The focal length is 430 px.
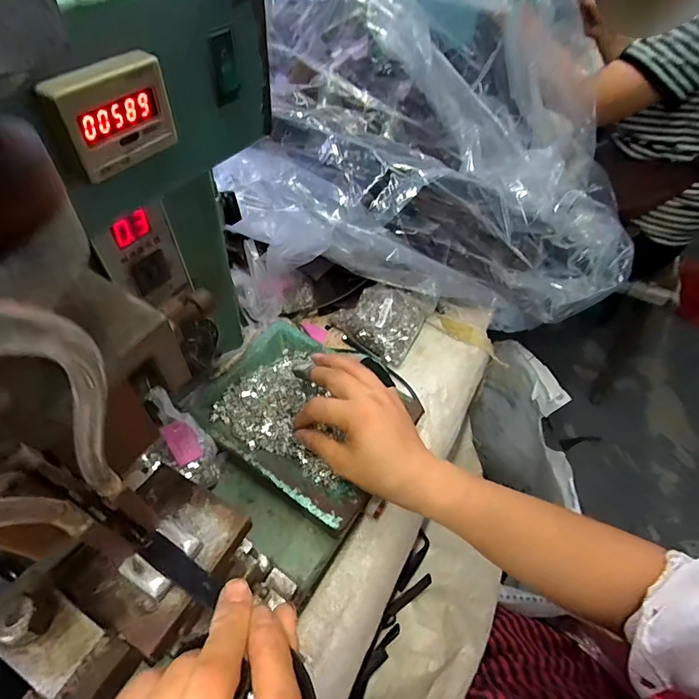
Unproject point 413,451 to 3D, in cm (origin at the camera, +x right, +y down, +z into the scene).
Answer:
(5.5, 8.6, 36.4)

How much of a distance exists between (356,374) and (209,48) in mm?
270

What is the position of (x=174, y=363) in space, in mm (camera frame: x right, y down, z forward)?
(-76, 6, 188)

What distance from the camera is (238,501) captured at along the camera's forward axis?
409 mm

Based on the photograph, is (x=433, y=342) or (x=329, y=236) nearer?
(x=329, y=236)

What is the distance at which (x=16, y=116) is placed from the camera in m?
0.112

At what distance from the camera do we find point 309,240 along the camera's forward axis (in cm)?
53.7

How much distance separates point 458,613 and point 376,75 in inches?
30.18

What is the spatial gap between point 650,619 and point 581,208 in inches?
48.85

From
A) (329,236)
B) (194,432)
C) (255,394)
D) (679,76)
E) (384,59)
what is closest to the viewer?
(194,432)

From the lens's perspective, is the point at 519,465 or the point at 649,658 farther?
the point at 519,465

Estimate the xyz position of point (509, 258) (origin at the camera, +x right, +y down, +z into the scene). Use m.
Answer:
(0.237, -0.136, 0.637)

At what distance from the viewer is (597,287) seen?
1032 mm

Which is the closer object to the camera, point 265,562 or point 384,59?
point 265,562

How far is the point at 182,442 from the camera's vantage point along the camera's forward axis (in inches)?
15.27

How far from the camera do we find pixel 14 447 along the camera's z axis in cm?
13.5

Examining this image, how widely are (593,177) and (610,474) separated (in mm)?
1844

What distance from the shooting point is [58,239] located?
0.431ft

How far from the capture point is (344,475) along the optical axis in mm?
371

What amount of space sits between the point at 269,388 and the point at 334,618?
0.224 metres

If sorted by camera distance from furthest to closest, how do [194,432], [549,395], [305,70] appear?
[549,395]
[305,70]
[194,432]

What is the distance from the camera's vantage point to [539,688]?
43.2 centimetres

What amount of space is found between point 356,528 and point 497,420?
76.3cm
